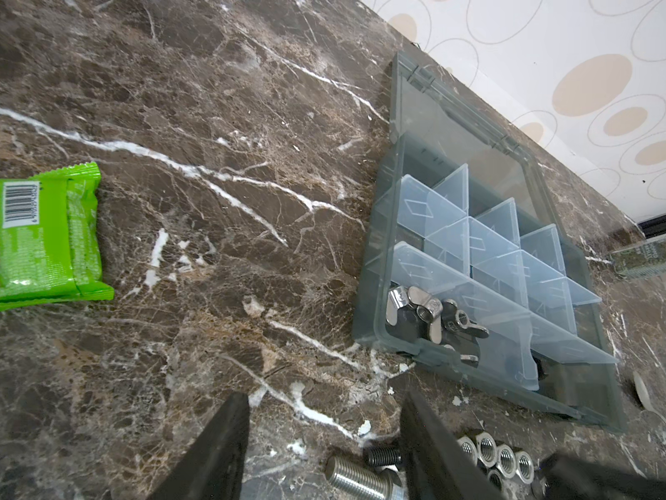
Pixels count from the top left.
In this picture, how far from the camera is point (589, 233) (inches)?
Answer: Estimated at 21.0 in.
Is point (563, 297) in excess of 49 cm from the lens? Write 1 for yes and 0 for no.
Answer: 0
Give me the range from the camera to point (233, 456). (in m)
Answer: Roughly 0.079 m from the viewpoint.
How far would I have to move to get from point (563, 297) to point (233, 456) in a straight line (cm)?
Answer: Roughly 35.4 cm in a straight line.
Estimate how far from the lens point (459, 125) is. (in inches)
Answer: That's 17.3 in.
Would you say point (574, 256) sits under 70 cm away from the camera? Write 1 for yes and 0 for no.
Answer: 1
